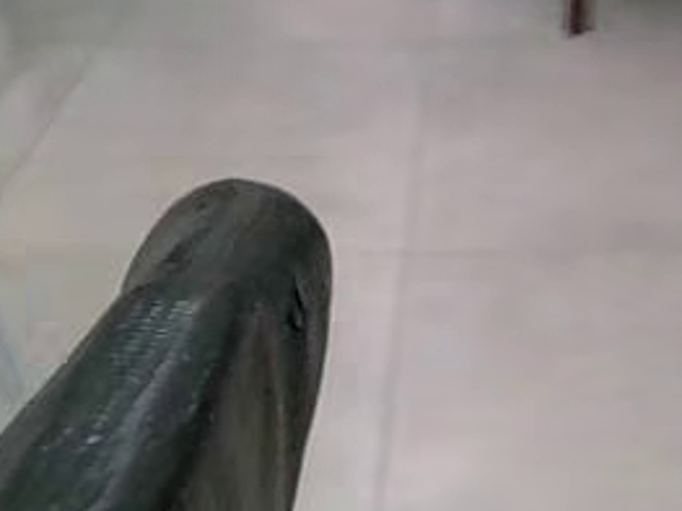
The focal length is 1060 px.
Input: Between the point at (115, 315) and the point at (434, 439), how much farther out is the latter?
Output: 96.5cm
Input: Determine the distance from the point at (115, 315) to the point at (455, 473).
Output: 96.1cm
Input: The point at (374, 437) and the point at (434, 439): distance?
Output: 5.8cm
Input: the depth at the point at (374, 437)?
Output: 105.9cm
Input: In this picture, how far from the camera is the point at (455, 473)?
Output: 101.5cm
